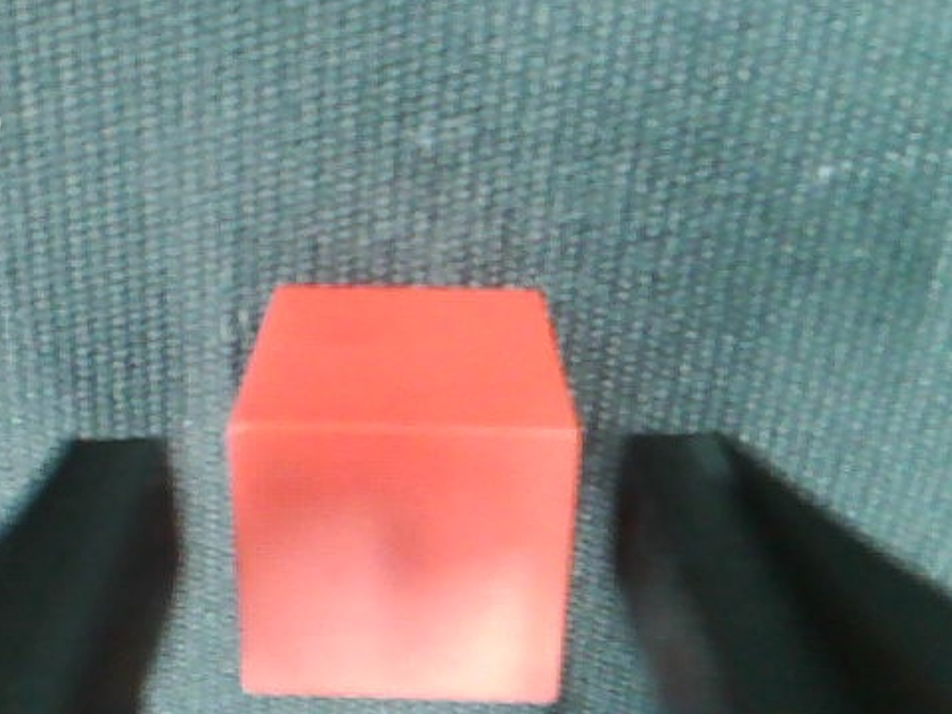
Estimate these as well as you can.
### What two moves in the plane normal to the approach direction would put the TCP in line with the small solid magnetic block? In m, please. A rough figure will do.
right: 0.00 m and up: 0.02 m

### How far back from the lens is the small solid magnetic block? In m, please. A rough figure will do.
about 0.09 m

